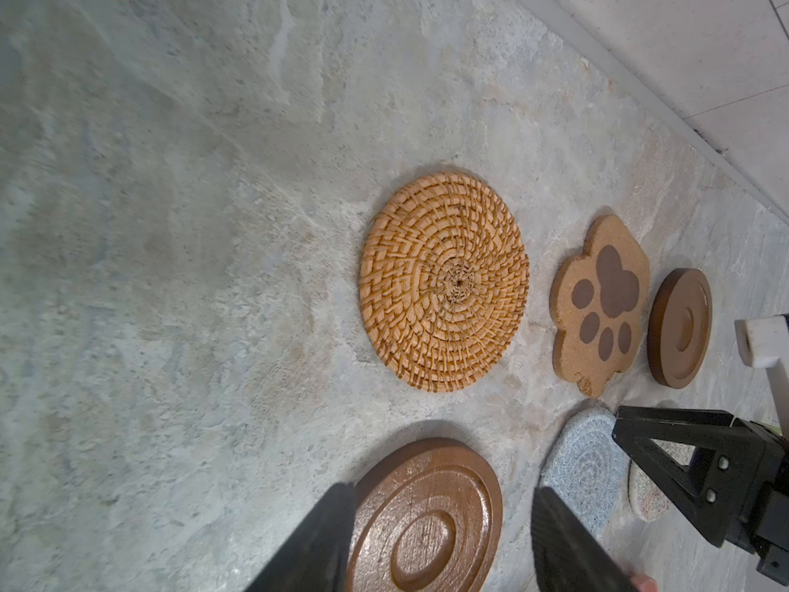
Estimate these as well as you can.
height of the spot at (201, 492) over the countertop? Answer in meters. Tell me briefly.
Relative to the countertop, the height of the spot at (201, 492) is 0.000 m.

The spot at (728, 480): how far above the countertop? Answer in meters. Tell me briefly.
Relative to the countertop, the height of the spot at (728, 480) is 0.084 m.

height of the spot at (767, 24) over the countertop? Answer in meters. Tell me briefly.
The spot at (767, 24) is 0.063 m above the countertop.

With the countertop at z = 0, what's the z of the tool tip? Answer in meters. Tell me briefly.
To bring its tips level with the countertop, the hand must descend 0.084 m.

